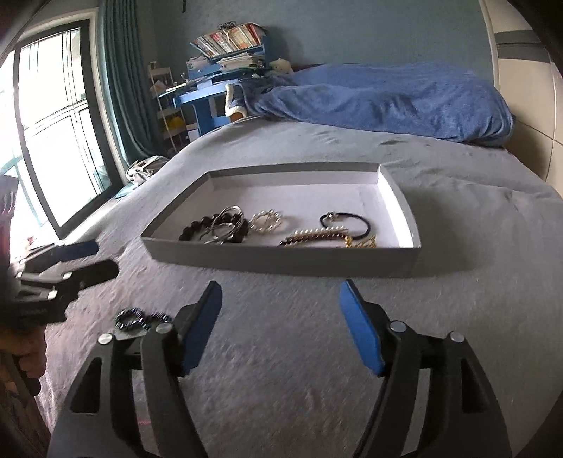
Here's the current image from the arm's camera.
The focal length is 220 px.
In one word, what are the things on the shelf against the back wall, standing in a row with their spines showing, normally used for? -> Reading
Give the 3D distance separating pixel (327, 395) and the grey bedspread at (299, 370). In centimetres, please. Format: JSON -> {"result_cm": 3}
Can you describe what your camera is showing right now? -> A shallow tray holding several bracelet-like loops sits on a grey-covered bed, with another dark loop outside it, black and blue gripper fingers in front, and a window and bookshelf behind.
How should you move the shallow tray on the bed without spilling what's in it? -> Grip it firmly by its rim and keep it level as you lift and move it slowly.
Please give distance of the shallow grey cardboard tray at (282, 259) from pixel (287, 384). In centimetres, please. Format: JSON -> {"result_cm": 10}
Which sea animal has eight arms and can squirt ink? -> An octopus
